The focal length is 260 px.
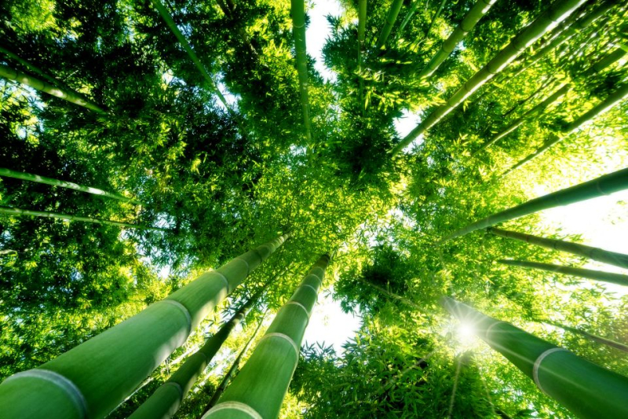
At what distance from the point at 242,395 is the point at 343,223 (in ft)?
10.3

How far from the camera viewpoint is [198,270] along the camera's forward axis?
16.9 ft

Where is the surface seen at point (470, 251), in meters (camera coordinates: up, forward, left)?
(-0.60, 3.76, -2.26)

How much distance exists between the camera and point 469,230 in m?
3.34

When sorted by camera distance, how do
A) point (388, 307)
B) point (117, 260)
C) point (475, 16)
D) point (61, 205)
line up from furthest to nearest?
point (117, 260)
point (61, 205)
point (388, 307)
point (475, 16)

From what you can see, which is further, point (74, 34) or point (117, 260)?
point (117, 260)

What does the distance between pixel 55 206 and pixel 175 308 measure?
483 centimetres

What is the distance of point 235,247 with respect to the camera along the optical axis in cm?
429

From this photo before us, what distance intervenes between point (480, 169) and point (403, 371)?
9.32 ft

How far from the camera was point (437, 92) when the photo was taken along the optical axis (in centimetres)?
372

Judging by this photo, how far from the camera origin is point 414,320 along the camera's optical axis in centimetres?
364

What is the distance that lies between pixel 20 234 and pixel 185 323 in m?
5.55

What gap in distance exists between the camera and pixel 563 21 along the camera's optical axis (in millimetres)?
2486

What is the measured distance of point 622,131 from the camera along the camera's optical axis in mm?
3035

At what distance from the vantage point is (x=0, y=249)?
4.62 metres

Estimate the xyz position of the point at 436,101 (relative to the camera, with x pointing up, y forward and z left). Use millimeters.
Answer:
(1288, 3113, -1462)

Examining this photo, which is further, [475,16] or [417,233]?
[417,233]

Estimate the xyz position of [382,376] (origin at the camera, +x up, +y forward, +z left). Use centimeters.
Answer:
(-180, 281, -74)

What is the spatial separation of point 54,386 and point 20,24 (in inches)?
239

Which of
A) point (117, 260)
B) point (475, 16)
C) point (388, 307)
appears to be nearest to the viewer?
point (475, 16)

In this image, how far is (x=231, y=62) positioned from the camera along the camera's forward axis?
4203mm

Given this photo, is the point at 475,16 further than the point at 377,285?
No

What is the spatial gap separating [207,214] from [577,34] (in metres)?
5.22
